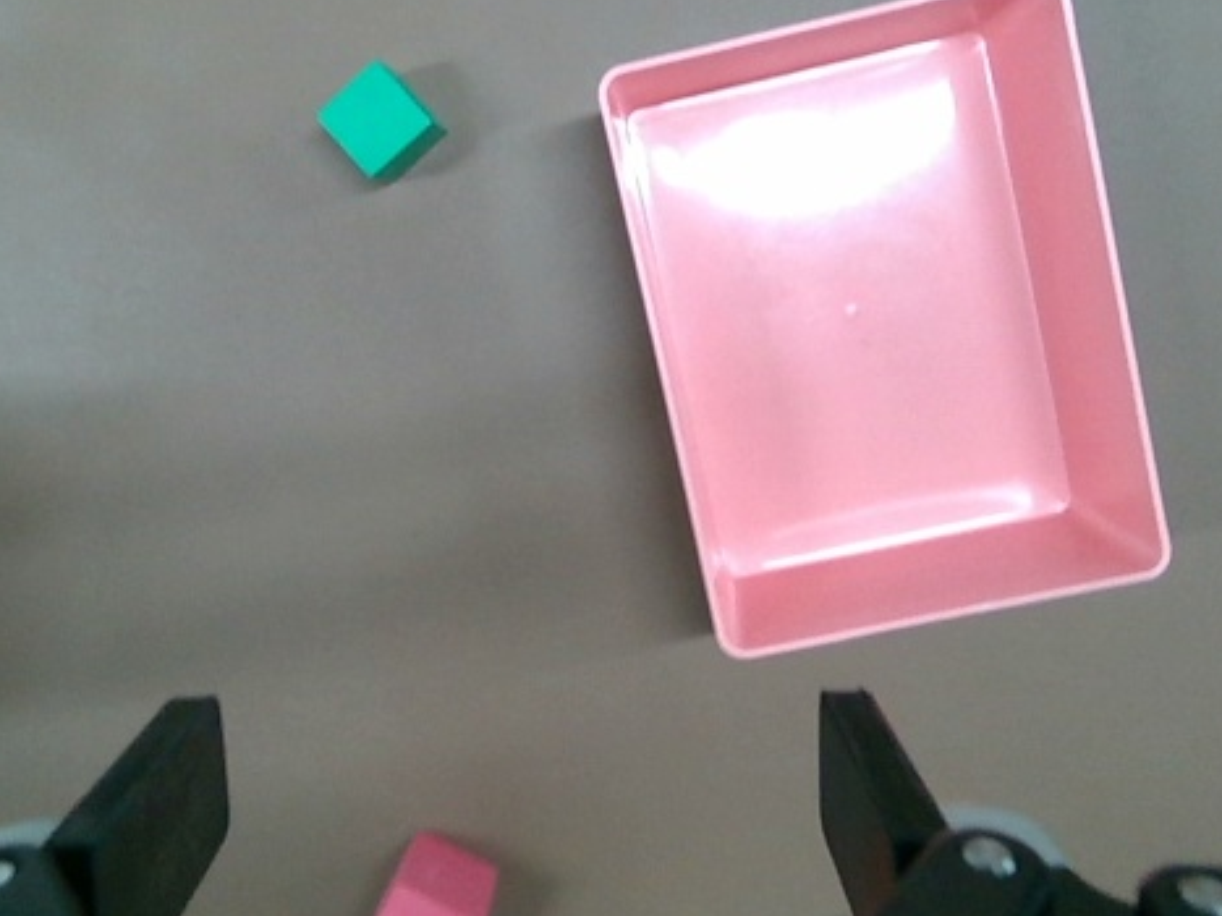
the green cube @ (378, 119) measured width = 5.7 cm
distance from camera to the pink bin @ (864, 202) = 61.3 cm
